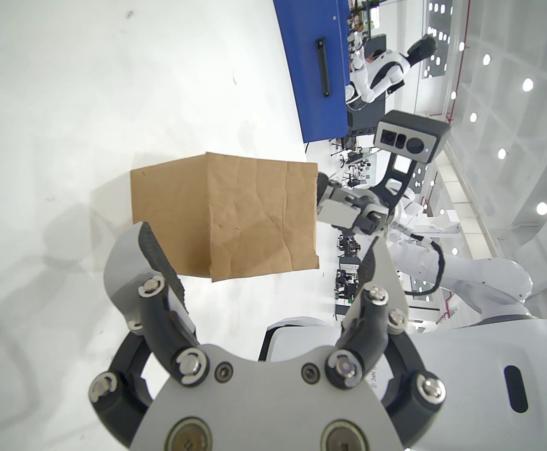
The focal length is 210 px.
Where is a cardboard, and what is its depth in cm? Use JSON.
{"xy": [223, 216], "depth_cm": 12.9}
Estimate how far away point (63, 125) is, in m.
0.114
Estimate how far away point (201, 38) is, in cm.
22.1
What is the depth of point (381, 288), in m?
0.085
